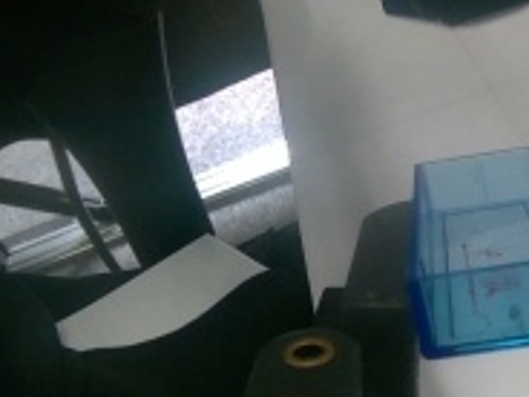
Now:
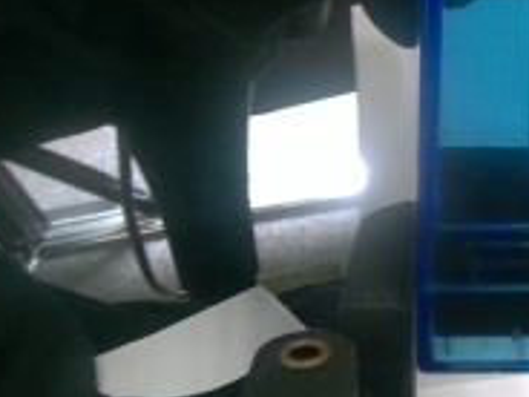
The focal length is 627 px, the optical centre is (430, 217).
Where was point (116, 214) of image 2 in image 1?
[74, 228]
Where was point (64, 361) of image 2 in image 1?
[24, 327]
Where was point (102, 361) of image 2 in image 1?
[63, 325]
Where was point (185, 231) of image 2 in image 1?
[131, 206]
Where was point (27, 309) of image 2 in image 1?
out of view
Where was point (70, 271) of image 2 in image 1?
hidden
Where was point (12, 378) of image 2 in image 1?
out of view
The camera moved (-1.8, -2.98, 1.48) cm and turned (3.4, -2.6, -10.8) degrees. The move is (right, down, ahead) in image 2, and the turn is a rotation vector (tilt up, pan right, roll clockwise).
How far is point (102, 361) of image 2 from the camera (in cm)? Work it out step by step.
In image 1: (63, 325)
Lens distortion: small
Corrected for the turn = (63, 325) rotated by (-3.4, 2.6, 10.8) degrees = (80, 293)
Parallax in y = 293 - 361 = -68 px
Pixels from centre = 293 - 217 = 76 px
Depth = (focal length · move down - pixels from centre · move ahead) / parallax = (627 · (-2.98) - 76 · 1.48) / (-68) = (-1868.46 - 112.48) / (-68) = -1980.94 / (-68) = 29.1 cm
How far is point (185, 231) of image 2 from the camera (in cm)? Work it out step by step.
In image 1: (131, 206)
Lens distortion: small
Corrected for the turn = (131, 206) rotated by (-3.4, 2.6, 10.8) degrees = (169, 191)
Parallax in y = 191 - 231 = -40 px
Pixels from centre = 191 - 217 = -26 px
Depth = (focal length · move down - pixels from centre · move ahead) / parallax = (627 · (-2.98) - (-26) · 1.48) / (-40) = (-1868.46 - (-38.48)) / (-40) = -1829.98 / (-40) = 45.7 cm
